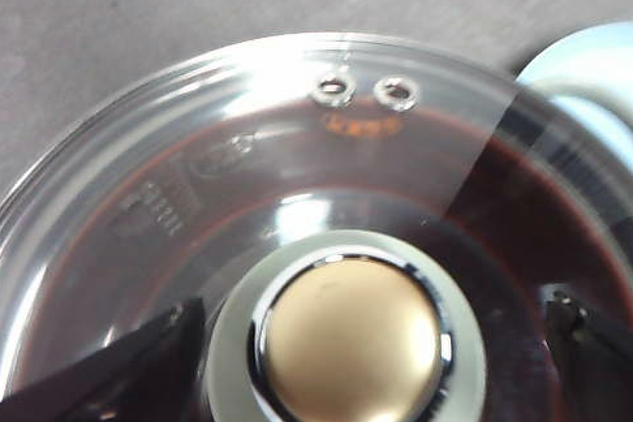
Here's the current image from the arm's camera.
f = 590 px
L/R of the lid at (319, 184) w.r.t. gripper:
left
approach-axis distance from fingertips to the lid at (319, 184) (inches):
4.6
